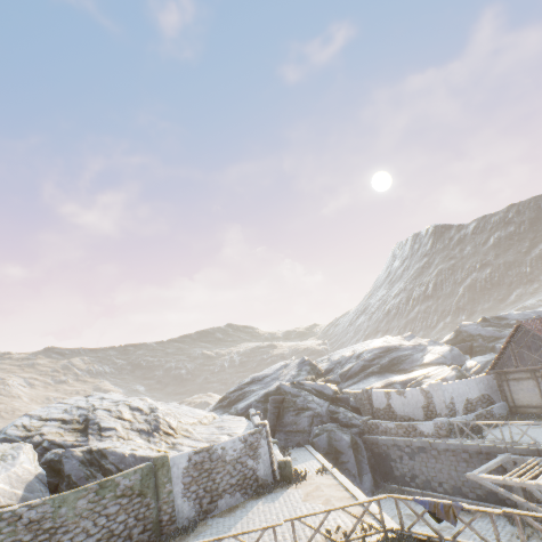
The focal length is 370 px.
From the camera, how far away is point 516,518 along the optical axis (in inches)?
350

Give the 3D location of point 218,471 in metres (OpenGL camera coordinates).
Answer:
(-2.49, -9.69, -16.94)

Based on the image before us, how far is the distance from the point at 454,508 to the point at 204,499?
10.9 meters

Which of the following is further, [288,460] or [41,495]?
[288,460]

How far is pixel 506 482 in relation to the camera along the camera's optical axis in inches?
571

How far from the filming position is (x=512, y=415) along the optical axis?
22587 millimetres

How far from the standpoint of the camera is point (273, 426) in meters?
28.7

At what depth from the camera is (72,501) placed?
43.0ft

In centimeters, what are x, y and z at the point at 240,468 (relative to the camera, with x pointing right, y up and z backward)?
(-152, -997, -1770)

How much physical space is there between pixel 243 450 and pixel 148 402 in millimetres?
12742

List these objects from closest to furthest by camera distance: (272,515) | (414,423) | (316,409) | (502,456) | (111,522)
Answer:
(111,522)
(272,515)
(502,456)
(414,423)
(316,409)

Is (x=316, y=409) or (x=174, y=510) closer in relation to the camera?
(x=174, y=510)

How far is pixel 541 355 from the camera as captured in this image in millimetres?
21522

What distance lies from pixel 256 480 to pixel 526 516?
1260cm

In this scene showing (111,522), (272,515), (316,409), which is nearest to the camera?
(111,522)

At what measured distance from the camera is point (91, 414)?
2341 cm

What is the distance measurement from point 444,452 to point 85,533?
18.7 m

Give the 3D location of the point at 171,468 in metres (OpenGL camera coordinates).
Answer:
(-4.35, -8.79, -15.66)

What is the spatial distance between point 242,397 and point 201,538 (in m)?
23.3

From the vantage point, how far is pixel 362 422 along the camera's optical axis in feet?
87.2

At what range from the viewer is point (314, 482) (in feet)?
59.0

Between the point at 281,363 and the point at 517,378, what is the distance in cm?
2312

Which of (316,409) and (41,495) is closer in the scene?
(41,495)
